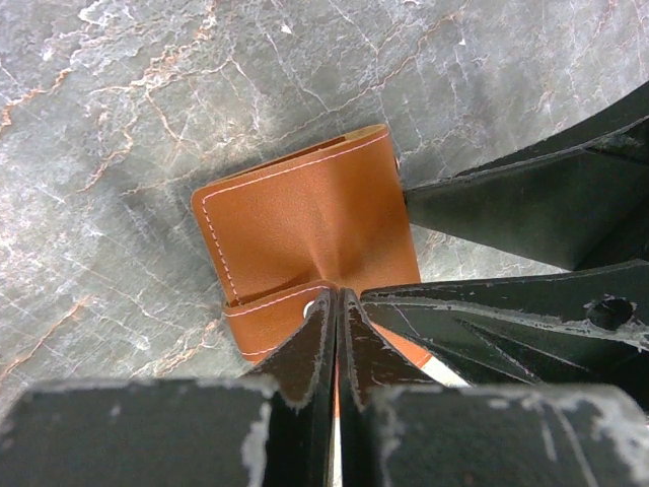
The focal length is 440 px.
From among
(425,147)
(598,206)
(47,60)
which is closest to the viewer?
(47,60)

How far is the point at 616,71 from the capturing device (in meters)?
0.227

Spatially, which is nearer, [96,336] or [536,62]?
[96,336]

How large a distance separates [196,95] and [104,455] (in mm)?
132

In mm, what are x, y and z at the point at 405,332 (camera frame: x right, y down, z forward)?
(28, 30, 149)

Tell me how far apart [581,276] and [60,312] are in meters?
0.153

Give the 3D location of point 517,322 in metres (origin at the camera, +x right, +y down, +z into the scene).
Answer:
(0.051, 0.021, 0.113)

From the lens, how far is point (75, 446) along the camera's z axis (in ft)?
0.103

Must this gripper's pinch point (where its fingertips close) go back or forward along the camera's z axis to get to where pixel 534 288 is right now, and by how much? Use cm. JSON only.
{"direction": "back", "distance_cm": 3.6}

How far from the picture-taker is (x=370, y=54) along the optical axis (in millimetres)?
166

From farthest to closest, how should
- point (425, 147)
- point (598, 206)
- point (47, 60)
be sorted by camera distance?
1. point (425, 147)
2. point (598, 206)
3. point (47, 60)

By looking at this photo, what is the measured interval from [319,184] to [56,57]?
84 mm

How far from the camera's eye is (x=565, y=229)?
16.0cm

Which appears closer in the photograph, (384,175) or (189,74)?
(189,74)

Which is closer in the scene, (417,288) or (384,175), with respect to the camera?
(417,288)

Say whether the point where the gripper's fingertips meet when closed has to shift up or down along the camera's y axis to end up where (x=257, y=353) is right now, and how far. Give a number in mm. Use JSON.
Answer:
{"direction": "down", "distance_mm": 21}

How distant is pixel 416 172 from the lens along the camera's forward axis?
0.187 m

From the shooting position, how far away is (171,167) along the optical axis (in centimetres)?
14.6

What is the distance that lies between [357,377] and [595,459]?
0.050m

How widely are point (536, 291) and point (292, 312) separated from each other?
81 mm

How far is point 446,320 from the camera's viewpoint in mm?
133

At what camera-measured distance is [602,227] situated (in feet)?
0.505

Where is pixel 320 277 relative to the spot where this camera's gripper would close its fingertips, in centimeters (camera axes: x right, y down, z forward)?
(-0.5, -0.7, 0.9)

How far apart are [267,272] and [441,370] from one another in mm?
118

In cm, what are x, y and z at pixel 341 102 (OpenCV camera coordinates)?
(0.7, -5.3, 16.6)

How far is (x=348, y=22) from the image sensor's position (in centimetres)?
16.0

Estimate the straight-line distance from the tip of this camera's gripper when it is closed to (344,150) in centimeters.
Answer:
5.1
